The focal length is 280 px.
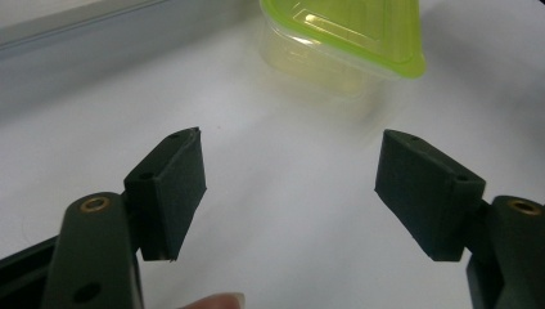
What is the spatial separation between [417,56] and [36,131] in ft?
0.739

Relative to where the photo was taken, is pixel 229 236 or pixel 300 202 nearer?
pixel 229 236

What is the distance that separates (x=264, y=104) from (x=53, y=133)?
0.401 ft

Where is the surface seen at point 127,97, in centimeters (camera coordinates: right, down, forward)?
(-8.7, -3.5, 16.8)

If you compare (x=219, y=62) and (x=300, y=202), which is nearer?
(x=300, y=202)

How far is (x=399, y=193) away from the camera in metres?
0.095

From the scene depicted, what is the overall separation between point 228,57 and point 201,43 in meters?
0.021

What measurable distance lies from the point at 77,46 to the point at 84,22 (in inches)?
0.68

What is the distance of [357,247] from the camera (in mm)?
171

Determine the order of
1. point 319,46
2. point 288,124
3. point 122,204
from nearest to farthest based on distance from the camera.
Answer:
point 122,204, point 319,46, point 288,124

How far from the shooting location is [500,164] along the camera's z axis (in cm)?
23.9

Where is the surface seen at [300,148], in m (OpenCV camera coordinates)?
(0.018, -0.004, 0.188)

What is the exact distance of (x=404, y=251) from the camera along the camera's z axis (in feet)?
0.586

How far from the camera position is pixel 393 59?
173mm

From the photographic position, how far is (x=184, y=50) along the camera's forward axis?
0.631 feet

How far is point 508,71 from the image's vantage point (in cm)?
29.7

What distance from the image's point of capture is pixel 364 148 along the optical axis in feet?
0.666

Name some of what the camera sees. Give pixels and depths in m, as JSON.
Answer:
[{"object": "container", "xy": [347, 44], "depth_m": 0.166}]
